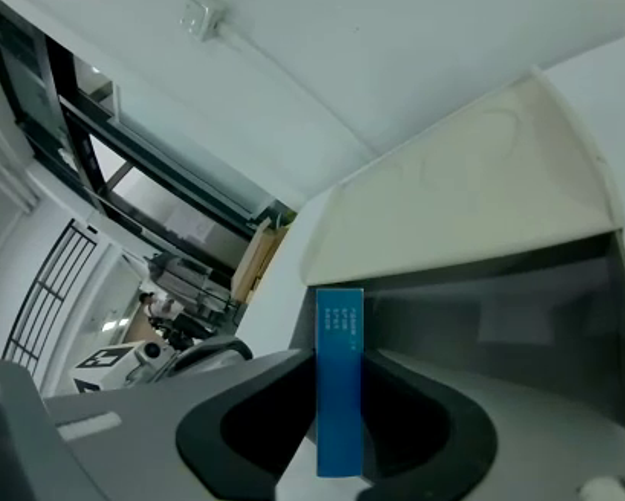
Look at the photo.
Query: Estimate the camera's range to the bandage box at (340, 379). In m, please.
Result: about 0.100 m
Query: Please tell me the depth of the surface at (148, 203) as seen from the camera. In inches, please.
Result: about 103.4 in
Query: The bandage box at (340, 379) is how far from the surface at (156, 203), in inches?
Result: about 130.3 in
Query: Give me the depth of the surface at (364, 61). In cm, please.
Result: about 35.3 cm
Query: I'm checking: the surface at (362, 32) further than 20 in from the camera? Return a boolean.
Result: false
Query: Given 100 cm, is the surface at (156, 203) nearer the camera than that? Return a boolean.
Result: false
